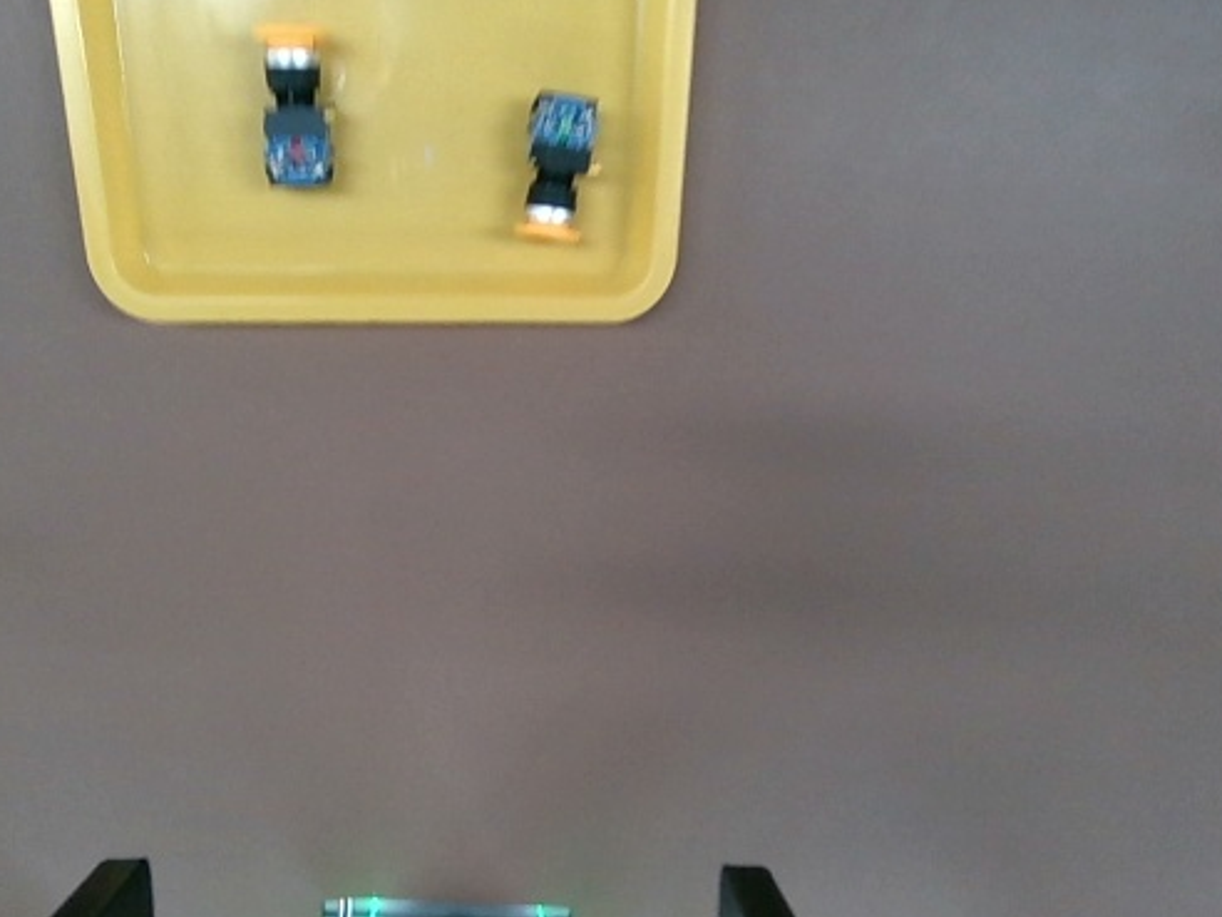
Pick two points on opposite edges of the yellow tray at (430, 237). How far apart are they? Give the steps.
Physical size ~ 33.6 cm
Opposite edges: (68, 130), (686, 130)
Size in pixels = 686 - 68 = 618 px
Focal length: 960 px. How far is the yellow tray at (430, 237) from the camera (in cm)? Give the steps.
Distance from the camera = focal length * physical size / size in pixels = 960 * 33.6 / 618 = 52.2 cm
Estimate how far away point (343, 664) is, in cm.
67.6
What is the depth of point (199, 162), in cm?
54.7
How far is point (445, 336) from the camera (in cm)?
59.5
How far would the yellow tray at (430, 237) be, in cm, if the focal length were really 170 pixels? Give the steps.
Distance from the camera = focal length * physical size / size in pixels = 170 * 33.6 / 618 = 9.2 cm
